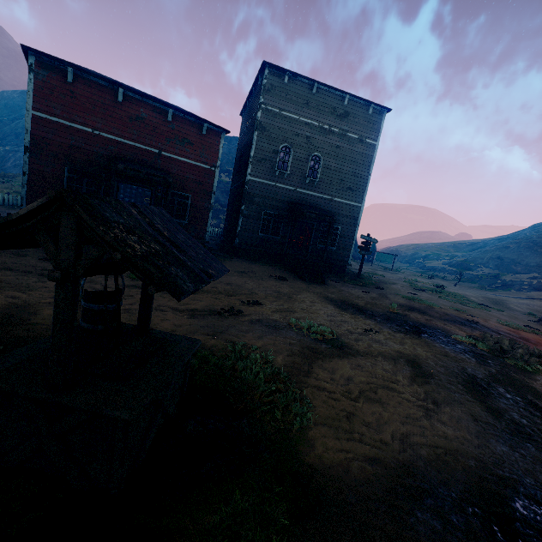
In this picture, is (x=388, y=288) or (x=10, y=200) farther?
(x=10, y=200)

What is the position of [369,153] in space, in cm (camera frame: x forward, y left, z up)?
(1782, -636, 759)

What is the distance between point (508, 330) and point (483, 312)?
14.5ft

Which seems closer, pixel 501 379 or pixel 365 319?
pixel 501 379

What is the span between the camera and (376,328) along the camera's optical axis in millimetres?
8425

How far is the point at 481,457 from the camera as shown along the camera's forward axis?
11.9ft

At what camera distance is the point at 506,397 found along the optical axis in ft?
18.1

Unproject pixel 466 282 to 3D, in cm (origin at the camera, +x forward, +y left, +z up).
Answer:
(3994, -2831, -168)

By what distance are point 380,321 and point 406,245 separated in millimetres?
76339

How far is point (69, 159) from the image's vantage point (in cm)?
1156

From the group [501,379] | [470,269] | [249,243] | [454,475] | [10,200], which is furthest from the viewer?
[470,269]

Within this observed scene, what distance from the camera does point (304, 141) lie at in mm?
16585

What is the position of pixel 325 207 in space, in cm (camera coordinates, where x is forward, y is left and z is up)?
(1776, -352, 413)

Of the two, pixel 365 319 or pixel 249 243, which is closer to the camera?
pixel 365 319

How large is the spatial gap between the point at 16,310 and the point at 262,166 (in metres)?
13.8

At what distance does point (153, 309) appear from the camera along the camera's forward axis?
635 centimetres

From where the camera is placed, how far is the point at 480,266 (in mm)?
45214

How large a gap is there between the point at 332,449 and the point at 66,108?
14850mm

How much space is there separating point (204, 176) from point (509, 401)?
14827 mm

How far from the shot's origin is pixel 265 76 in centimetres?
1530

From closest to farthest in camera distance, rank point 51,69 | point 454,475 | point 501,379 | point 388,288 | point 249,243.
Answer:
point 454,475, point 501,379, point 51,69, point 249,243, point 388,288

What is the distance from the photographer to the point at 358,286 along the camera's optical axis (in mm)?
16315

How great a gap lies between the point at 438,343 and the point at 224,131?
46.1 ft
